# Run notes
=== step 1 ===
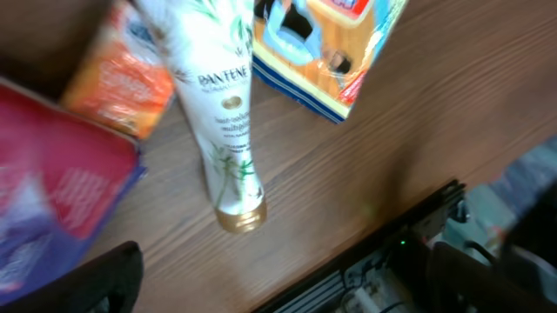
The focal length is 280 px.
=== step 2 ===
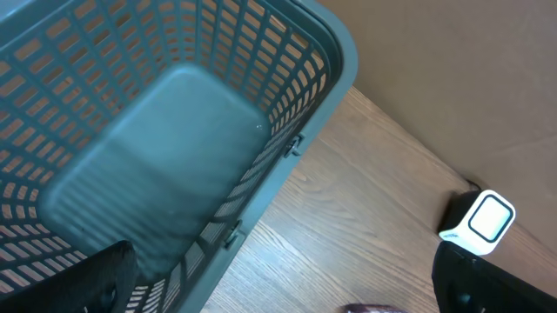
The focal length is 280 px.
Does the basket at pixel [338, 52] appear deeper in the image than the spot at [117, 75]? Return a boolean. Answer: False
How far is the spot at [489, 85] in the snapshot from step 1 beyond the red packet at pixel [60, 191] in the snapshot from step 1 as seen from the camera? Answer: I'd say 223 millimeters.
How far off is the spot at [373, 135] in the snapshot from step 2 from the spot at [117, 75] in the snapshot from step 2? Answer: I'd say 512 millimeters.
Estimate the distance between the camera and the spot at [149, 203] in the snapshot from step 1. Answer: About 250 millimeters.
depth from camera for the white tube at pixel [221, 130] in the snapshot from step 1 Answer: Somewhere near 198 millimeters.
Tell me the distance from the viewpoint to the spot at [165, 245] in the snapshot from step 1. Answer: 278 millimeters from the camera.
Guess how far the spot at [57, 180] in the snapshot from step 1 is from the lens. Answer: It's 155 millimeters away.
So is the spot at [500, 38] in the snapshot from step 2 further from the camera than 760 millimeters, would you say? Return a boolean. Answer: False
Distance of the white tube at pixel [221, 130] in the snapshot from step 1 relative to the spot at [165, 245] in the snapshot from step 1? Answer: Roughly 151 millimeters in a straight line.
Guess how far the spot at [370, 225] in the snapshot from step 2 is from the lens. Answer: Somewhere near 580 millimeters.
